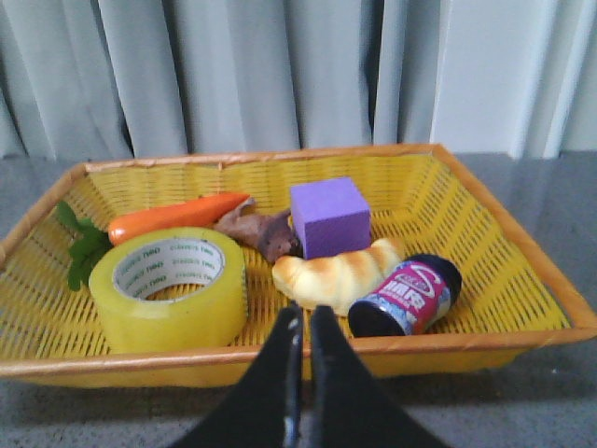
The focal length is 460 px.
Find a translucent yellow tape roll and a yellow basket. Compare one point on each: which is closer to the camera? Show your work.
Translucent yellow tape roll: at (156, 260), depth ~ 37.7 cm
Yellow basket: at (517, 305), depth ~ 31.0 cm
Compare the depths: 31.0 < 37.7
Closer: yellow basket
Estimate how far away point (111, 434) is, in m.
0.285
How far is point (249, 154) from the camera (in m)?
0.489
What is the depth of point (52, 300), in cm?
36.6
